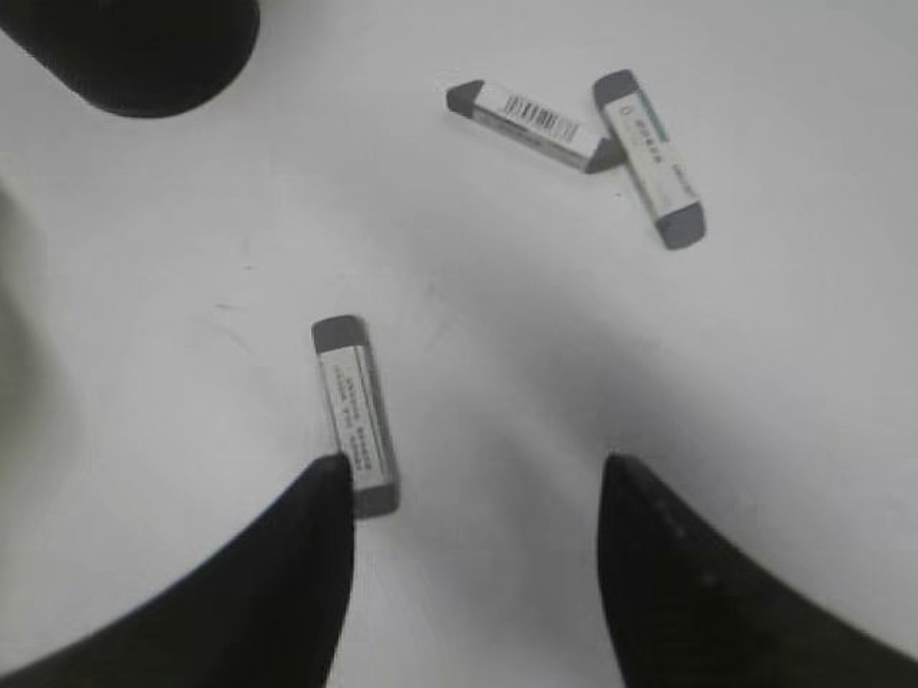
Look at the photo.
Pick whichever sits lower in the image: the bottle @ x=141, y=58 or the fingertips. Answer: the fingertips
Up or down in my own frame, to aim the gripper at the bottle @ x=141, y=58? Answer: up
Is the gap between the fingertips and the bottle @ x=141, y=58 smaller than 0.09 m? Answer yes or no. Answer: no
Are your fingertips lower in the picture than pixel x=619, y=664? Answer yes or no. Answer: no
